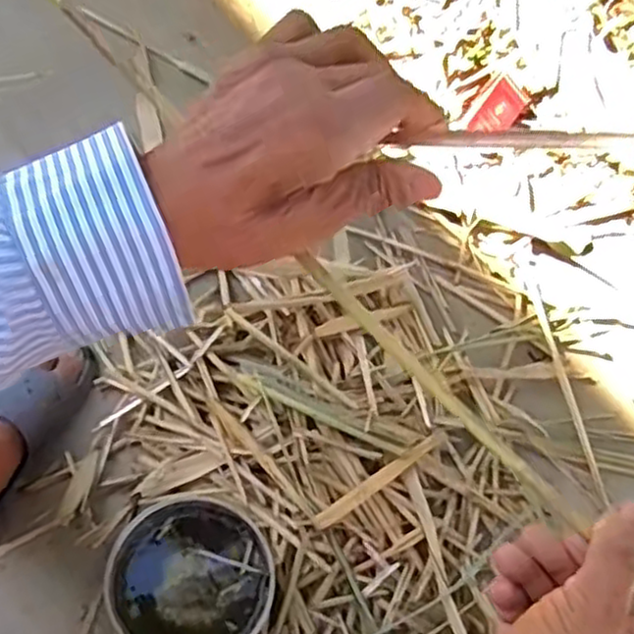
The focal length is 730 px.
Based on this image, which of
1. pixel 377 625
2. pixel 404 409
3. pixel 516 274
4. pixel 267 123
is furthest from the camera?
pixel 516 274

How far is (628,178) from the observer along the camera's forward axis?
985 mm

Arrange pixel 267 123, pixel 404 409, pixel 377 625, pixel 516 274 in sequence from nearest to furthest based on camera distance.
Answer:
pixel 267 123
pixel 377 625
pixel 404 409
pixel 516 274

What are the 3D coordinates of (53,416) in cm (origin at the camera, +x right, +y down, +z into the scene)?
(-29.6, 11.2, 80.9)

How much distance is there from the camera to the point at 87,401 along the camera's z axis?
2.714ft

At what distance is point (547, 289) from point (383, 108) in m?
0.68

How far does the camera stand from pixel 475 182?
0.98 meters

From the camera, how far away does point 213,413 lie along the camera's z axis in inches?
30.95

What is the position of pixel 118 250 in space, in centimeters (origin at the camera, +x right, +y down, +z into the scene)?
(-8.2, -2.7, 30.0)

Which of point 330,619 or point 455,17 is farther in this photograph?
point 455,17

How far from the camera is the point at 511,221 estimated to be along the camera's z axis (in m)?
0.96

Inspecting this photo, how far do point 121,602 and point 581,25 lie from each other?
2.942 feet

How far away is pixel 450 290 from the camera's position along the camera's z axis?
0.93 m

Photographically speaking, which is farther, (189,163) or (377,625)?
(377,625)

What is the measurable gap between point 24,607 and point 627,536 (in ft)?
2.23

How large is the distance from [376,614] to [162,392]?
0.34 m

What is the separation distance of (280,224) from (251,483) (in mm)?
507

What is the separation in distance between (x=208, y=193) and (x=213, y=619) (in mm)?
582

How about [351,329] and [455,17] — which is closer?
[351,329]

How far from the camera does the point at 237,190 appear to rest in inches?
11.79

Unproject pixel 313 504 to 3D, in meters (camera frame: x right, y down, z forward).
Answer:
(-0.004, 0.201, 0.761)

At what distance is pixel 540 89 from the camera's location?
103.1 cm

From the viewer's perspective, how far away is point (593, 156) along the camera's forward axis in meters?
0.99
